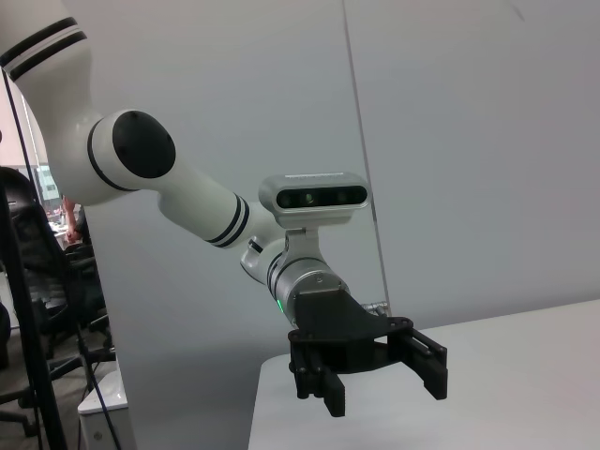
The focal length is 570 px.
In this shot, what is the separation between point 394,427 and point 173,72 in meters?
0.563

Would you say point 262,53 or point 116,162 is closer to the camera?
point 116,162

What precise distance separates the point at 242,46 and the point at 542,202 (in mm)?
500

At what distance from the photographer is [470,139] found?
2.760 ft

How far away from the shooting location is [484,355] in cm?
76.7

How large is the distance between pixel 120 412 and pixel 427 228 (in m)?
0.921

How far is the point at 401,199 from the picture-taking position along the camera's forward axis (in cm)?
85.9

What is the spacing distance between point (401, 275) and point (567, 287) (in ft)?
0.841

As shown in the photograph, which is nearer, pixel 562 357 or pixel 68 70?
pixel 68 70

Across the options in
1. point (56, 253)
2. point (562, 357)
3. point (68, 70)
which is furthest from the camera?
point (56, 253)

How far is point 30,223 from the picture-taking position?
91.90 inches

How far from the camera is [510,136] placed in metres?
0.840

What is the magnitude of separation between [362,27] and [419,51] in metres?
0.088

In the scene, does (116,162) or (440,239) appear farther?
(440,239)

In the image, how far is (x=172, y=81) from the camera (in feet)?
2.706

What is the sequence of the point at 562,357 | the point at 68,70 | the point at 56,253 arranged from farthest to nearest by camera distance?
1. the point at 56,253
2. the point at 562,357
3. the point at 68,70

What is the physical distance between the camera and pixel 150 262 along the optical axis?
86.1 cm

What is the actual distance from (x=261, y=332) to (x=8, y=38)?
57.2cm

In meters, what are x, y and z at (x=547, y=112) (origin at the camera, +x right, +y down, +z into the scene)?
(0.351, -0.165, 0.833)

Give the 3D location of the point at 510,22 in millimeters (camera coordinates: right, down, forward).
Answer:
(287, -286, 807)

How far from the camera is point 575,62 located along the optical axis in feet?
2.680

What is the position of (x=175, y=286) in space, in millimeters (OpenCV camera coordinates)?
(-200, 92, 869)

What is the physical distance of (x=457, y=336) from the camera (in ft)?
2.773
